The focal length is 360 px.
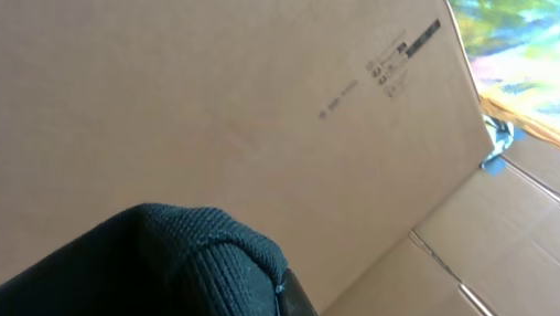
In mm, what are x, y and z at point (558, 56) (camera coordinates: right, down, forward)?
(852, -309, 1111)

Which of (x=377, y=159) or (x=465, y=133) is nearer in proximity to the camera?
(x=377, y=159)

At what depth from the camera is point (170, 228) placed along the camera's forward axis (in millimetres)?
103

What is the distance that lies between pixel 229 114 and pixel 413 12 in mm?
294

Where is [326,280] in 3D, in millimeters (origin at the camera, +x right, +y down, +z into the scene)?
(124, 323, 954)

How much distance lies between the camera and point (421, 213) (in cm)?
100.4

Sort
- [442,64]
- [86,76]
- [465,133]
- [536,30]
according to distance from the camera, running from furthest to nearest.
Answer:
[536,30], [465,133], [442,64], [86,76]

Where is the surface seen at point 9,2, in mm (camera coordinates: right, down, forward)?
(-227, -130, 289)

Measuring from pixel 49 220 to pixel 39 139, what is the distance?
0.402 feet

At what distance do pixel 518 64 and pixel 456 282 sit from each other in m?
0.726

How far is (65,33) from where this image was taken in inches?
12.67

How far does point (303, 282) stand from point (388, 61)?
584 millimetres

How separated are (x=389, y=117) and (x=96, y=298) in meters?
0.597

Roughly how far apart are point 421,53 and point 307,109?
211mm

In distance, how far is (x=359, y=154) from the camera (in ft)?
2.199

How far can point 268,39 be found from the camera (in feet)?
1.384

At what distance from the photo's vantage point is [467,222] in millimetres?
987

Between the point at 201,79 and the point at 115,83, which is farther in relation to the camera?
the point at 201,79

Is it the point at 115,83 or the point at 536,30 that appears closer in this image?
the point at 115,83

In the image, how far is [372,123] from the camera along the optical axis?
0.627 meters

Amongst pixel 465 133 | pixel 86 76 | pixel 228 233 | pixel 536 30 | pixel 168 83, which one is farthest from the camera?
pixel 536 30

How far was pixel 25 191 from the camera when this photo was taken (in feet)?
1.310

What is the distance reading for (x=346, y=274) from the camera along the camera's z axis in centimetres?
100.1
